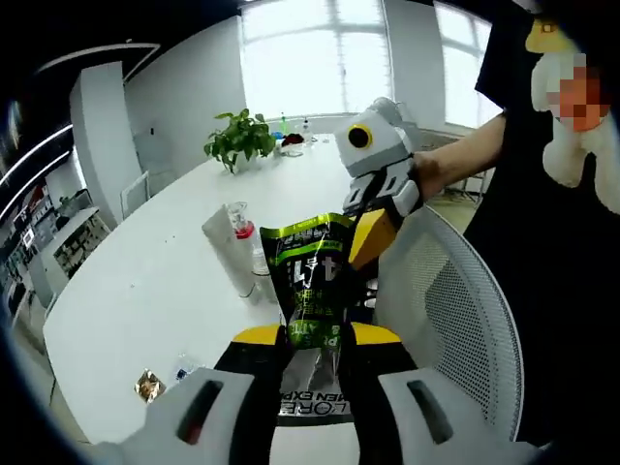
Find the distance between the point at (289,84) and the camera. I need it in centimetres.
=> approximately 199.0 centimetres
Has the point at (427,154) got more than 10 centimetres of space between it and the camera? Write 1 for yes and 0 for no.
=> 1
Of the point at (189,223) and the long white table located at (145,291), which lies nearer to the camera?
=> the long white table located at (145,291)
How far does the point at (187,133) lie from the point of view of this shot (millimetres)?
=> approximately 2298 millimetres
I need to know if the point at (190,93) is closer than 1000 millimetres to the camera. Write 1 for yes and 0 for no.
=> 0
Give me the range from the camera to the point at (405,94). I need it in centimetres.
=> approximately 183.3 centimetres
